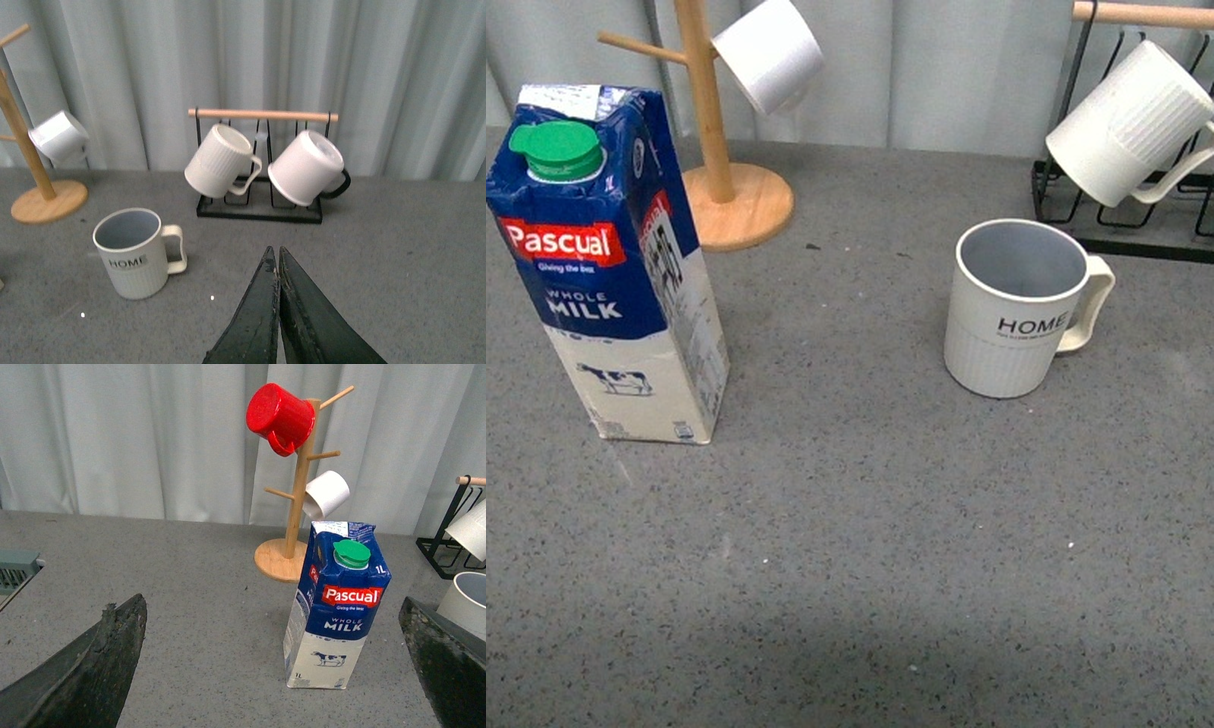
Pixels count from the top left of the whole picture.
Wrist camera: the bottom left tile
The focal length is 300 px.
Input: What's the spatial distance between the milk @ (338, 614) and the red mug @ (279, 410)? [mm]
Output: 261mm.
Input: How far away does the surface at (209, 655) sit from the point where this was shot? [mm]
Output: 407mm.
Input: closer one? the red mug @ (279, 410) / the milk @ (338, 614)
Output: The milk.
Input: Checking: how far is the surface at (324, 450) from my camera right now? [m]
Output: 0.591m.
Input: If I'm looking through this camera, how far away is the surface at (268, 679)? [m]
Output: 0.382m.
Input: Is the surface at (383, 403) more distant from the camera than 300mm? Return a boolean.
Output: True
